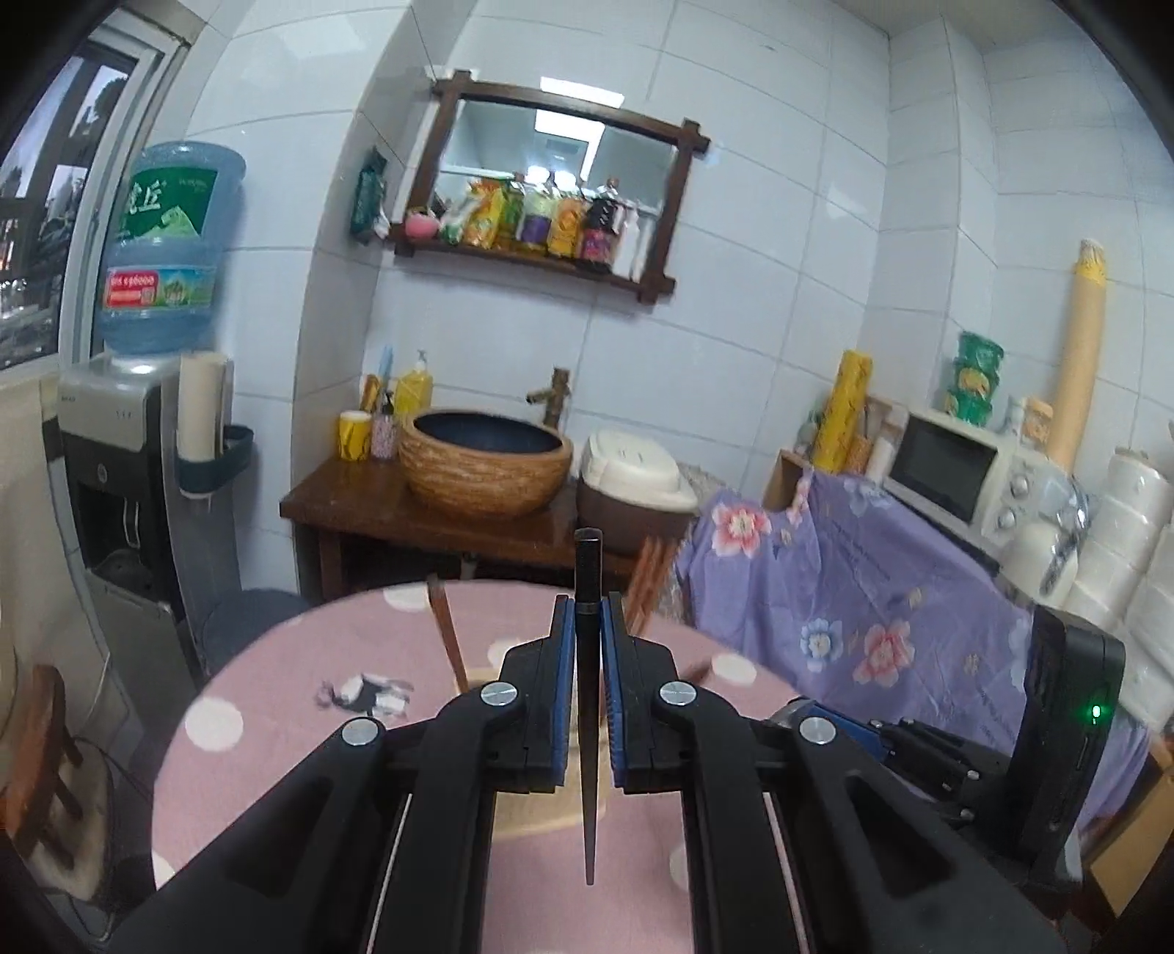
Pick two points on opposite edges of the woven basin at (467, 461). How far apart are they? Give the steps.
Real size ~ 34.7 cm
Opposite edges: (400, 457), (567, 470)
Size in pixels = sqrt((567 - 400)**2 + (470 - 457)**2) = 168 px
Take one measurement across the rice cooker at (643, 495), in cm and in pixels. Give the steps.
Real size ~ 23.5 cm
Opposite edges: (578, 486), (697, 503)
Size in pixels = sqrt((697 - 578)**2 + (503 - 486)**2) = 120 px
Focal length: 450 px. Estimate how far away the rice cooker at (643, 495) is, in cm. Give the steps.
Depth = focal length * real size / size in pixels = 450 * 23.5 / 120 = 88.1 cm
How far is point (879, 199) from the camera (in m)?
1.09
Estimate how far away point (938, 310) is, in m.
0.93
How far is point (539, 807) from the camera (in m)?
0.30
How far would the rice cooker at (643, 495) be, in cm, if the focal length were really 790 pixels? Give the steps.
Depth = focal length * real size / size in pixels = 790 * 23.5 / 120 = 154.7 cm
